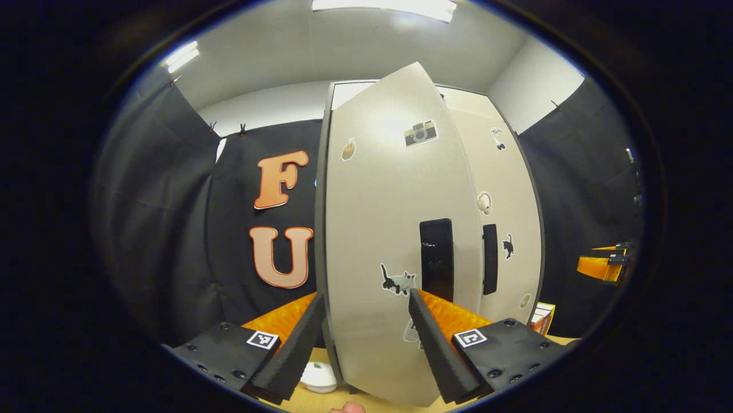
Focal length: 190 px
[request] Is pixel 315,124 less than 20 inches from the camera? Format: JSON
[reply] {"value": false}
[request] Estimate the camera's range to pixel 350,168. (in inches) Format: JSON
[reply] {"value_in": 13}
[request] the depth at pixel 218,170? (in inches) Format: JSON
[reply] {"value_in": 29}
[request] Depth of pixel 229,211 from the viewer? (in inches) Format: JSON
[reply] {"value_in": 29}
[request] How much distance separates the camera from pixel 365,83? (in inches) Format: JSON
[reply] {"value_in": 17}
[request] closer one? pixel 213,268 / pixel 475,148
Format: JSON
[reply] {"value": "pixel 475,148"}
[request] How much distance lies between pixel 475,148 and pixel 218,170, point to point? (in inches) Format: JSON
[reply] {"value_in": 44}
